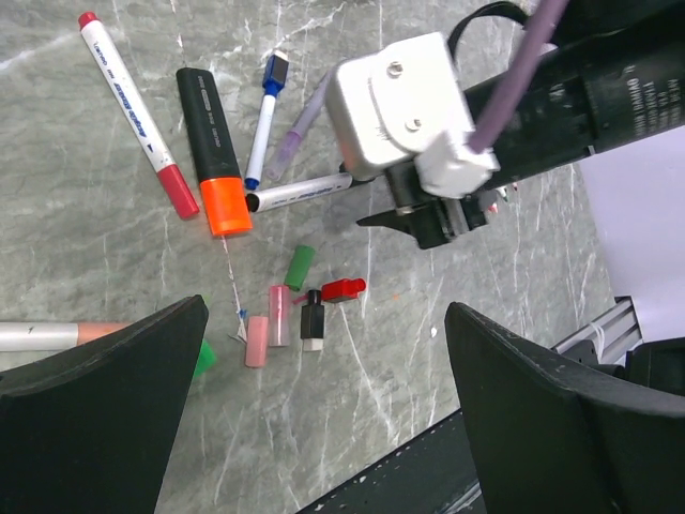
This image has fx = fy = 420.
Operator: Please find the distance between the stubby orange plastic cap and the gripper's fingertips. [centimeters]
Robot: ~13.5 cm
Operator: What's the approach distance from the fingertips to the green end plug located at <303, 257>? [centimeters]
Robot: ~10.2 cm
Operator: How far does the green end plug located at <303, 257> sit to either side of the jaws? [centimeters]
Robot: left by 2.1 cm
